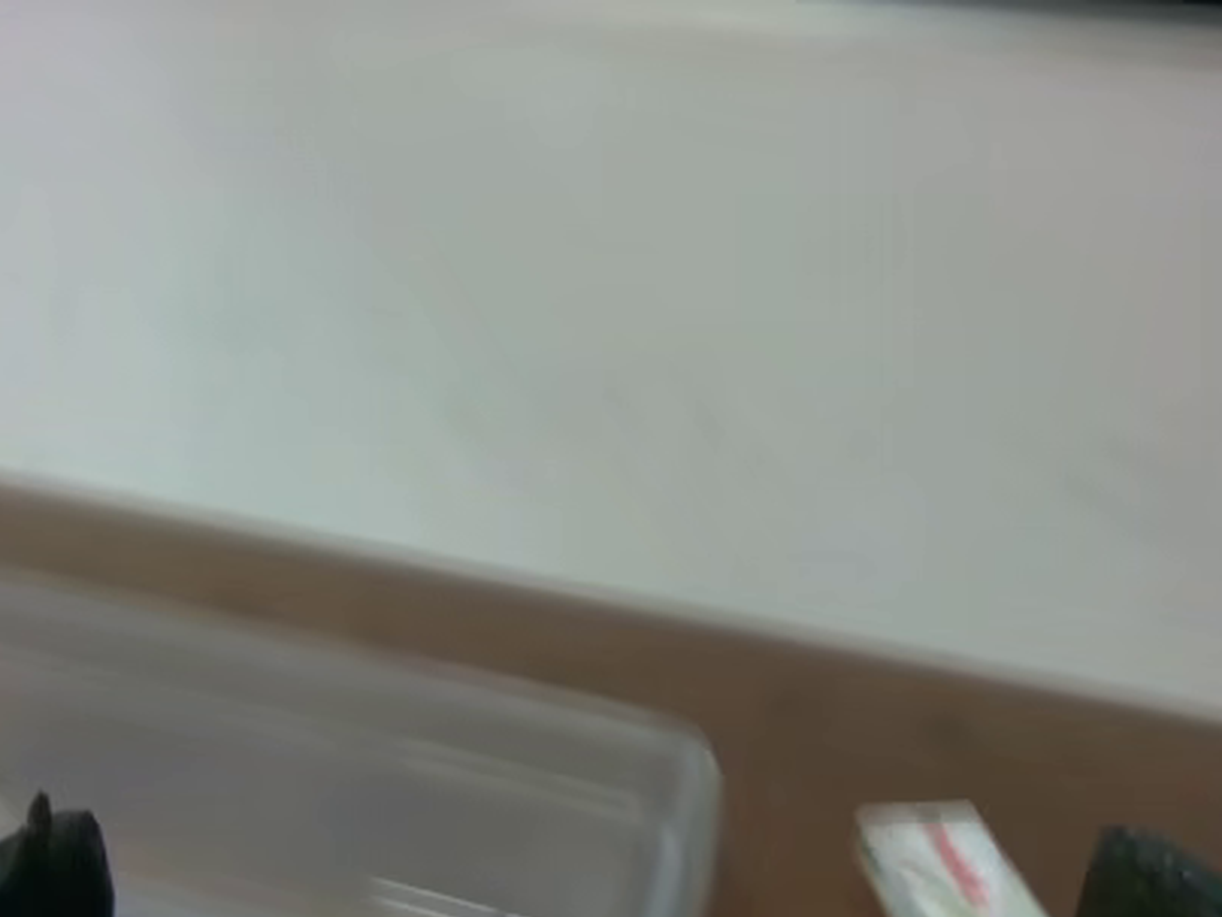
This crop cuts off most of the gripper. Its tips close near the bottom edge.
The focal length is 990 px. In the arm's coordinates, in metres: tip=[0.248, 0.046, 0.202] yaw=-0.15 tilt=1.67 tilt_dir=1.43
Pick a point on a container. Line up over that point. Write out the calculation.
Container: pixel (409, 836)
Spot straight below the gripper: below the image
Offset right in the image ≈ -0.062 m
Offset up in the image ≈ 0.231 m
Image right, in the arm's axes = (cos(yaw), sin(yaw)) = (cos(-0.15), sin(-0.15)) = (0.989, -0.149)
Image up, in the arm's axes = (-sin(yaw), cos(yaw)) = (0.149, 0.989)
Move = offset right × image right + offset up × image up = -0.062 × (0.989, -0.149) + 0.231 × (0.149, 0.989) = (-0.027, 0.238) m
Target = tip + move = (0.248, 0.046) + (-0.027, 0.238) = (0.221, 0.284) m
Distance to move = √((-0.027)² + 0.238²) = 0.240 m
Already lined up (within 0.02 m)? 0.240 ≥ 0.02, so no
